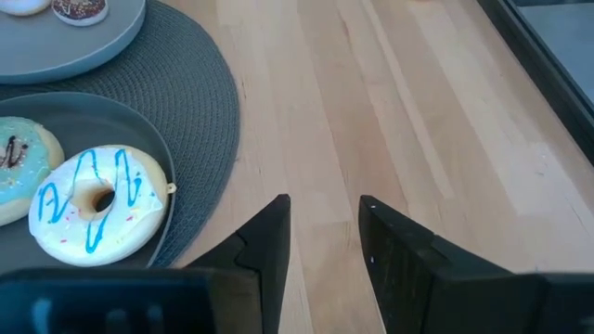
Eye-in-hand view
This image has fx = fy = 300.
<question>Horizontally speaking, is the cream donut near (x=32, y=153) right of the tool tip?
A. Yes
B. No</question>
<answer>B. No</answer>
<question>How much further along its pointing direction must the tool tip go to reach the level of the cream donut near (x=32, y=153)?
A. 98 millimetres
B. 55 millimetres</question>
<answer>A. 98 millimetres</answer>
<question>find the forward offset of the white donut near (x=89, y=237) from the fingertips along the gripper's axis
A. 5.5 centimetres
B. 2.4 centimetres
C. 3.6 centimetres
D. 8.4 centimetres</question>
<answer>A. 5.5 centimetres</answer>
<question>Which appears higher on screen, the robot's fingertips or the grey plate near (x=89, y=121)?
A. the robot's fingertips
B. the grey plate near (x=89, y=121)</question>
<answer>B. the grey plate near (x=89, y=121)</answer>
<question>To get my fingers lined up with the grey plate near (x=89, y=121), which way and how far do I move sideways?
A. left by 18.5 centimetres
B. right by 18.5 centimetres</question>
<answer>A. left by 18.5 centimetres</answer>
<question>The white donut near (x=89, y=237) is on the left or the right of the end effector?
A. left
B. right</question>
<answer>A. left</answer>
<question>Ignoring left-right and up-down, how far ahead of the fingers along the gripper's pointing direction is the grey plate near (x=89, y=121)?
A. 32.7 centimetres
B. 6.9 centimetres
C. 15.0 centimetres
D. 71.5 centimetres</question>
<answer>C. 15.0 centimetres</answer>
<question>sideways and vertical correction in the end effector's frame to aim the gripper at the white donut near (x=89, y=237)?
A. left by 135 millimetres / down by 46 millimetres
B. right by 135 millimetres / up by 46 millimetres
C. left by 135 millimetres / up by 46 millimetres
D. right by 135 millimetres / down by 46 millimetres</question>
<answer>A. left by 135 millimetres / down by 46 millimetres</answer>
